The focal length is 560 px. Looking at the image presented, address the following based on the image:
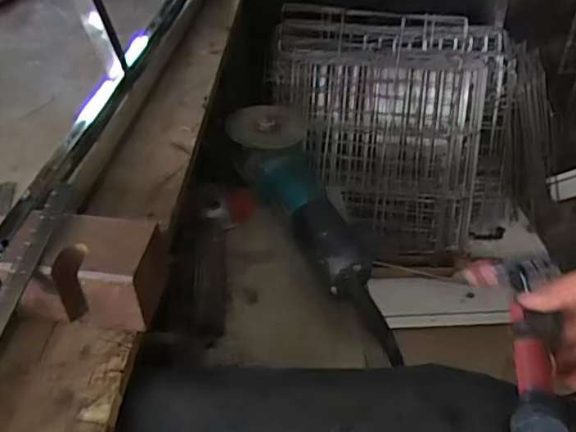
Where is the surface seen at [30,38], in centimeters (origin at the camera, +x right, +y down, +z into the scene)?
(-40.7, -28.0, 87.4)

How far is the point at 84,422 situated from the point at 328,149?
1.20m

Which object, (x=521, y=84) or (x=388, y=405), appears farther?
(x=521, y=84)

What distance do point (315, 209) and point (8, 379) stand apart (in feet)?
1.19

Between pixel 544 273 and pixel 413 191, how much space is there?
41.24 inches

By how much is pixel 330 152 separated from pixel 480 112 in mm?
446

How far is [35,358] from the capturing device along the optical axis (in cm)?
42.2

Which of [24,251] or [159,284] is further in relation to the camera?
[159,284]

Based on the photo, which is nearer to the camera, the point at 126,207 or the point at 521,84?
the point at 126,207

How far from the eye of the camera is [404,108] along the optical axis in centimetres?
156.9

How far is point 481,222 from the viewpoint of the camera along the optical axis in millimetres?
1637

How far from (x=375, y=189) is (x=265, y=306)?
982mm

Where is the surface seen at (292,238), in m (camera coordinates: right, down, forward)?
(0.005, 0.027, 0.670)

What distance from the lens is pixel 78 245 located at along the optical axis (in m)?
0.42

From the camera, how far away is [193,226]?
696 millimetres

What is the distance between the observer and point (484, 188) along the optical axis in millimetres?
1637

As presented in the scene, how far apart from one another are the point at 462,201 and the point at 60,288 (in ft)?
4.47

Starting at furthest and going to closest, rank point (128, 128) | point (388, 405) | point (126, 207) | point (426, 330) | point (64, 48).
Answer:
1. point (426, 330)
2. point (64, 48)
3. point (128, 128)
4. point (126, 207)
5. point (388, 405)

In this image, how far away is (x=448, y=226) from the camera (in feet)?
5.16

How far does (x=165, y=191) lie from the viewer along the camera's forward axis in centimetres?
58.2

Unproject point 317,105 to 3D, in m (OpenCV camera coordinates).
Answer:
(0.080, -0.296, 1.513)

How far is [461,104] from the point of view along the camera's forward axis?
1546mm

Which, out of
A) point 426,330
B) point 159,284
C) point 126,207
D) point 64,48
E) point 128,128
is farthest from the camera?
point 426,330
